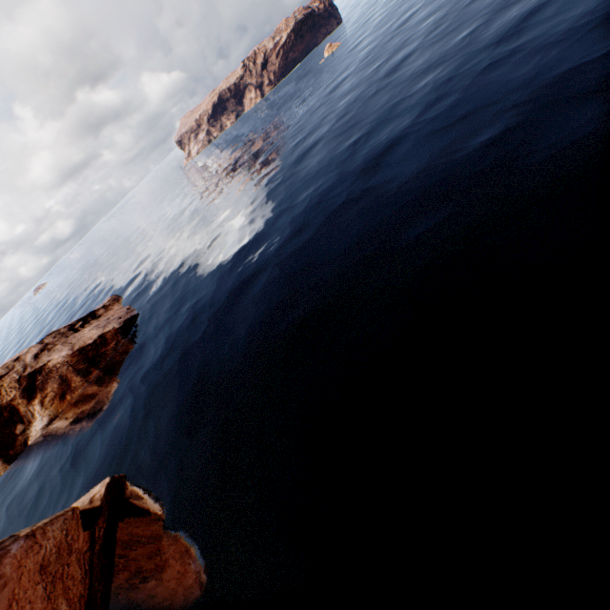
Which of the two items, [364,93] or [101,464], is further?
[364,93]

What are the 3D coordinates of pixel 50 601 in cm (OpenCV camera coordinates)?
(-1217, 1418, 1456)

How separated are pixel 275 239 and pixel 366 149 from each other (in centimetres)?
1499

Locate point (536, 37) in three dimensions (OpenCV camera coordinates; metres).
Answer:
(21.59, -24.97, 28.48)

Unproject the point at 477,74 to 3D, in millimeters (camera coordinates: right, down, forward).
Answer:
(17371, -23242, 30797)

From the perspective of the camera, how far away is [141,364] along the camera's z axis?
1396 inches

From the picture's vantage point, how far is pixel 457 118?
27750 millimetres

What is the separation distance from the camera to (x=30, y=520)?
1115 inches

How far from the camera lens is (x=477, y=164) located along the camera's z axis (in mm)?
22156

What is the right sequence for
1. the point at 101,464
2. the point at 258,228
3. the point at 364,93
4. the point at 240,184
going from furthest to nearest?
the point at 240,184 → the point at 364,93 → the point at 258,228 → the point at 101,464

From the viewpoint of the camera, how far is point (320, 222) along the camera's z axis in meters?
31.0

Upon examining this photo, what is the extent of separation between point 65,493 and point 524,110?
164 feet

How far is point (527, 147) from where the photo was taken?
66.5ft

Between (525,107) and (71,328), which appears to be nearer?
(525,107)

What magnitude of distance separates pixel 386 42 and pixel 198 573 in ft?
281

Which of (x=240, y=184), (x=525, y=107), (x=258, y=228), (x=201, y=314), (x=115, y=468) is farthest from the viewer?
(x=240, y=184)

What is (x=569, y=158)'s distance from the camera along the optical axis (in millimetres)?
17656

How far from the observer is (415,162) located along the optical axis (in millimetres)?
27422

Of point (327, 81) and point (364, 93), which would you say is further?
point (327, 81)

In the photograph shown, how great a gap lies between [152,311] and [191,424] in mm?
27306

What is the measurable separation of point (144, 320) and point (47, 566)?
33.0 meters

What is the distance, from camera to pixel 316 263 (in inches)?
1051

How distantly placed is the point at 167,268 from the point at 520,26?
188 ft
